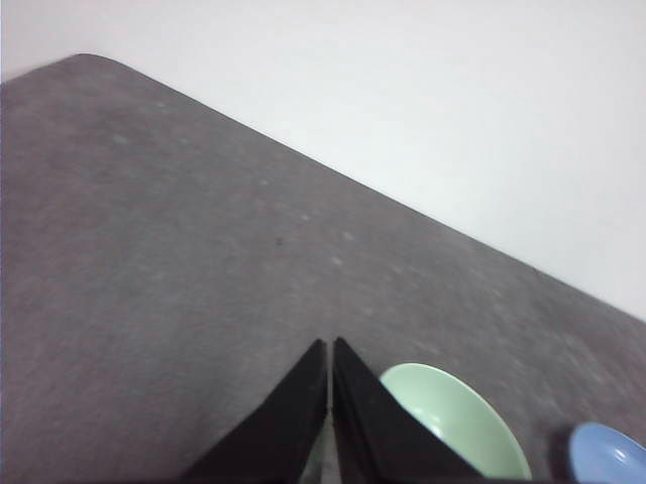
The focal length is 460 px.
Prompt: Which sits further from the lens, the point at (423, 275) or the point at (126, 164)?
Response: point at (423, 275)

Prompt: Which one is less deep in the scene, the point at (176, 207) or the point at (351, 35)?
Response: point at (176, 207)

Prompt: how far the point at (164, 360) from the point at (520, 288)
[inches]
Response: 24

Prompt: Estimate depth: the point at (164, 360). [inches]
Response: 13

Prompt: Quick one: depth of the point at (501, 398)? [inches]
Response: 20

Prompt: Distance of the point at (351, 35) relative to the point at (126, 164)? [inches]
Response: 14

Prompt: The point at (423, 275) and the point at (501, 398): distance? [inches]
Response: 7

